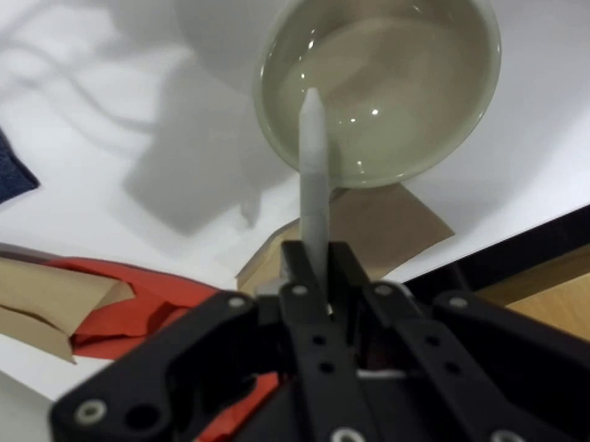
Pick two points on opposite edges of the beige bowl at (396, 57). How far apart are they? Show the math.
Real size ≈ 13.0 cm
Opposite edges: (254, 93), (492, 93)
Apparent size = 492 - 254 = 238 px
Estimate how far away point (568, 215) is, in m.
0.385
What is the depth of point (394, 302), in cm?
12.2
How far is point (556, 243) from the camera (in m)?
0.414
